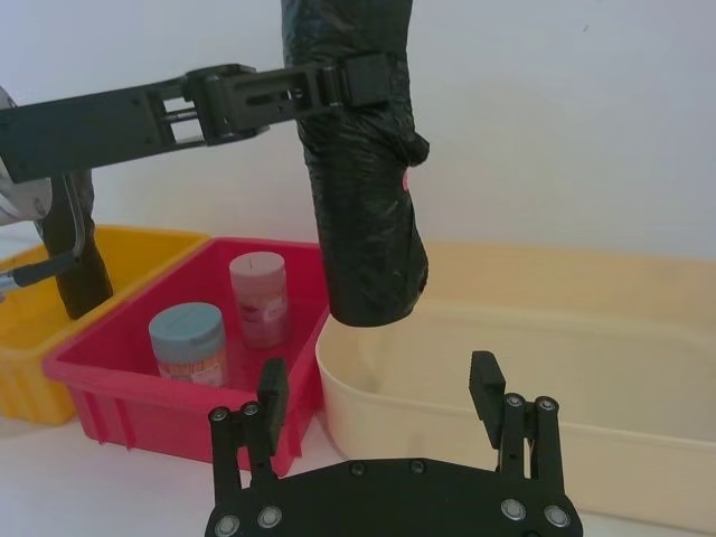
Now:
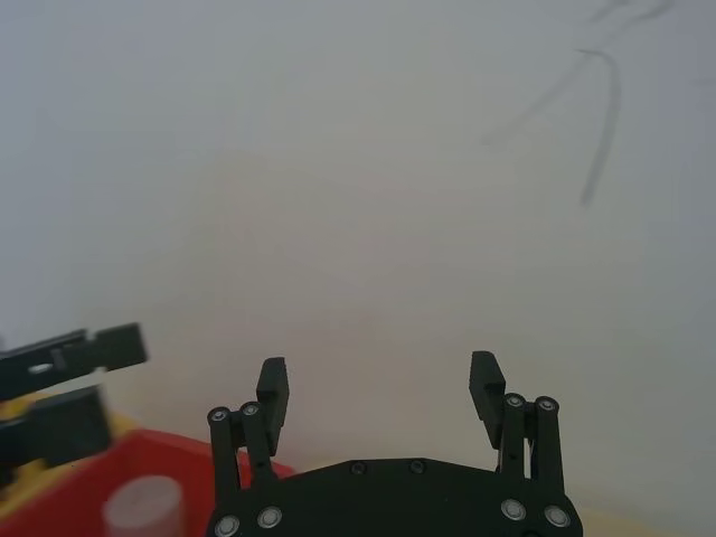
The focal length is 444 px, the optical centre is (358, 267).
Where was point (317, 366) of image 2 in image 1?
hidden
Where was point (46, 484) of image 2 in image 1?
[164, 268]
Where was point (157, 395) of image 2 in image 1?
[214, 223]
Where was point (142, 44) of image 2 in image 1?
out of view
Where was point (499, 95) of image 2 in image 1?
out of view
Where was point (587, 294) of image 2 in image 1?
[596, 78]
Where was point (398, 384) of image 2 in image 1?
[436, 178]
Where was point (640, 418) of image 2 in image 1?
[630, 181]
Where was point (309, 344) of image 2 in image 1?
hidden
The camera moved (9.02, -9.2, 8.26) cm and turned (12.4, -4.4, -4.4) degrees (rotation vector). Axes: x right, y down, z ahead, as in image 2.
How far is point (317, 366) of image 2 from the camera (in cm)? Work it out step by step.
Same point in image 1: hidden, so can't triangulate
Estimated depth ≈ 43.2 cm
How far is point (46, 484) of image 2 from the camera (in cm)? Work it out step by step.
Same point in image 1: (164, 268)
Lens distortion: small
Without the rotation = (164, 268) rotated by (-12.4, 4.4, 4.4) degrees = (197, 350)
Disparity in x = 197 − 46 = 151 px
Pixels from centre = 197 − 358 = -161 px
Depth = (focal length × move right − pixels from centre × move ahead) / disparity = (444 × 9.02 − (-161) × 8.26) / 151 = (4004.88 − (-1329.86)) / 151 = 5334.74 / 151 = 35.3 cm
